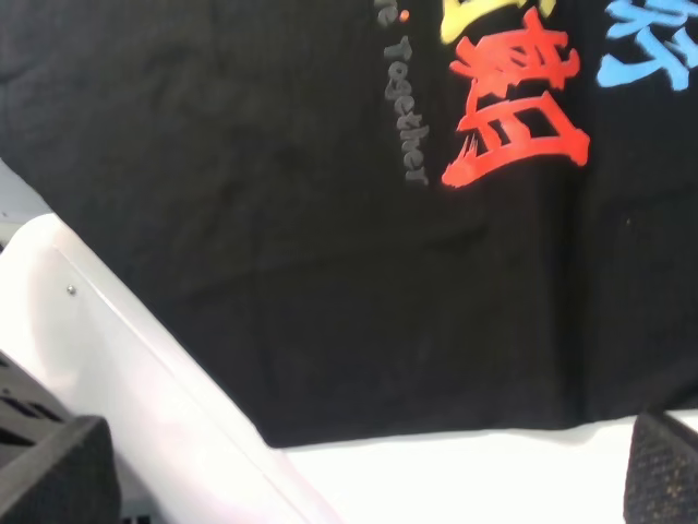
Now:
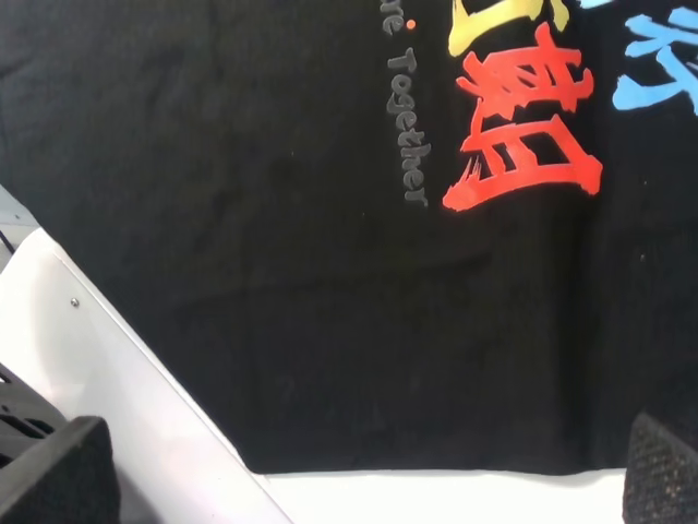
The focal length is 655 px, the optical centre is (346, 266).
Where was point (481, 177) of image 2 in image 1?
[478, 153]
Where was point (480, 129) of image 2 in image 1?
[475, 108]
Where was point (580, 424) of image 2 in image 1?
[579, 379]
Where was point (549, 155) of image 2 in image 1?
[541, 129]
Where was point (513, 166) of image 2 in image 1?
[507, 140]
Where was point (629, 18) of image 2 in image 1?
[611, 2]
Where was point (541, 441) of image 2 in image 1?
[543, 398]
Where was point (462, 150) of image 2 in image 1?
[459, 129]
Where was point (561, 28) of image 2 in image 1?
[548, 13]
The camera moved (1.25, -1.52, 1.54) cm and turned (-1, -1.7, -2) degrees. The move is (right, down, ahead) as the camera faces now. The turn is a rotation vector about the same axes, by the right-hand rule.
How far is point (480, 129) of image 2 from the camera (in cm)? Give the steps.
Same point in image 1: (475, 108)
Lens distortion: small
With the camera's turn undone = (475, 108) rotated by (1, 1.7, 2) degrees = (502, 100)
Parallax in y = 100 - 129 = -29 px
Pixels from centre = 100 - 266 = -166 px
Depth = (focal length × move down - pixels from centre × move ahead) / parallax = (655 × (-1.52) - (-166) × 1.54) / (-29) = (-995.6 - (-255.64)) / (-29) = -739.96 / (-29) = 25.5 cm
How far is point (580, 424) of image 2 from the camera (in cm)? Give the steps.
Same point in image 1: (579, 379)
Lens distortion: small
With the camera's turn undone = (579, 379) rotated by (1, 1.7, 2) degrees = (596, 377)
Parallax in y = 377 - 424 = -47 px
Pixels from centre = 377 - 266 = 111 px
Depth = (focal length × move down - pixels from centre × move ahead) / parallax = (655 × (-1.52) - 111 × 1.54) / (-47) = (-995.6 - 170.94) / (-47) = -1166.54 / (-47) = 24.8 cm
